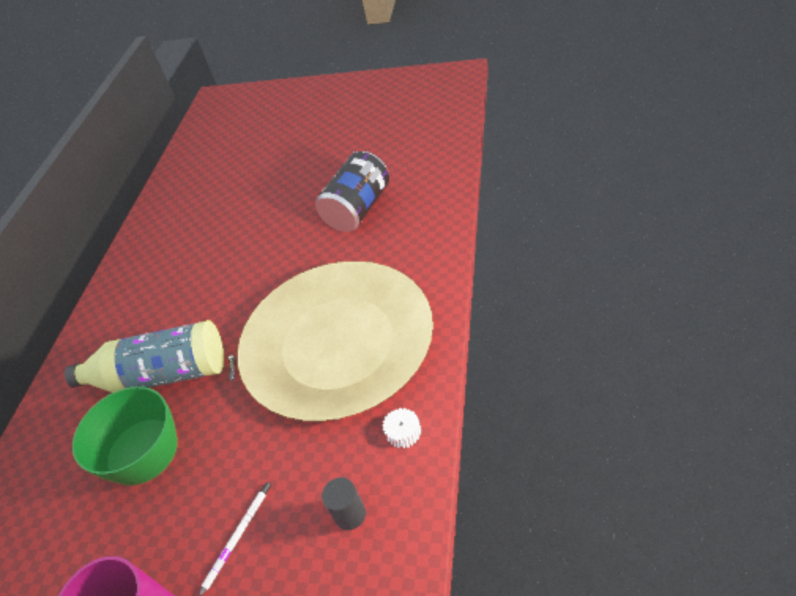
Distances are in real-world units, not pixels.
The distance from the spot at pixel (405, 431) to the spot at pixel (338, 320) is 0.209 meters.
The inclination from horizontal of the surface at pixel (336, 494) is 0 degrees.
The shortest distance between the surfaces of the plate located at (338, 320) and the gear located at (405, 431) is 0.017 meters.
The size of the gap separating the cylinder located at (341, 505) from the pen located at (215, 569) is 0.083 meters.
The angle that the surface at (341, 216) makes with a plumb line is 0 degrees.
